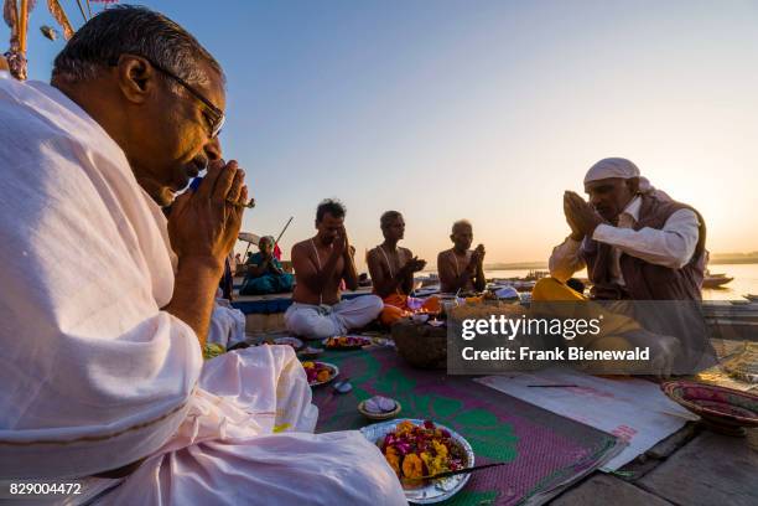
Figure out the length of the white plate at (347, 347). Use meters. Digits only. 0.275
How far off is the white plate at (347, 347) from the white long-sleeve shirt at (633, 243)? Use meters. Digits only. 1.437
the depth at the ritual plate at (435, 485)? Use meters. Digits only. 0.942
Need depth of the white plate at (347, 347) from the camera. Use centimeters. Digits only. 208.1
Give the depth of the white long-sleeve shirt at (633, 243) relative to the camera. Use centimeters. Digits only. 166.7
